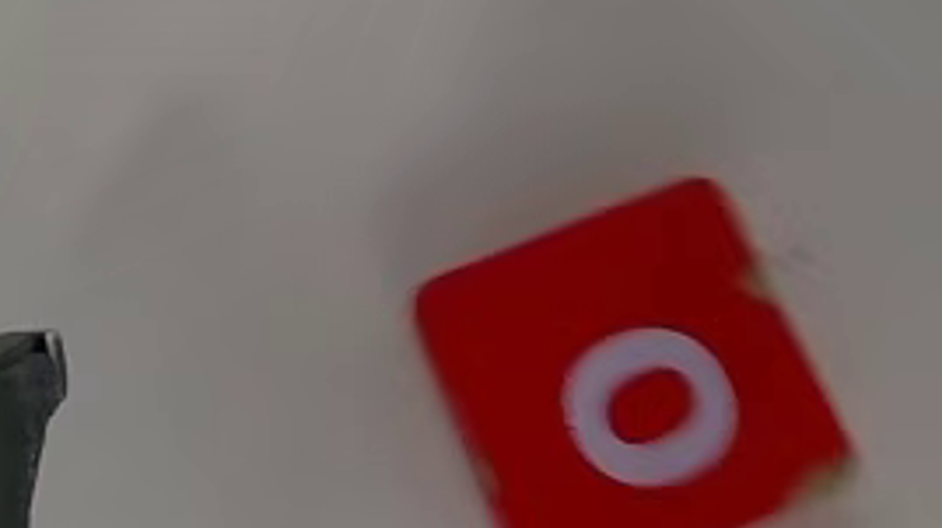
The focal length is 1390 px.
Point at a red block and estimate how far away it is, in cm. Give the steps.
Pixel: (639, 400)
Edges: (472, 453), (785, 322)
Apparent size = sqrt((785 - 472)^2 + (453 - 322)^2) = 339 px
True size: about 3.1 cm
Distance = focal length * true size / apparent size = 1390 * 3.1 / 339 = 12.7 cm
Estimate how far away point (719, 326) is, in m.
0.125
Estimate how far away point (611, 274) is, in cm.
12.7
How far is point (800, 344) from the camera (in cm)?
12.5
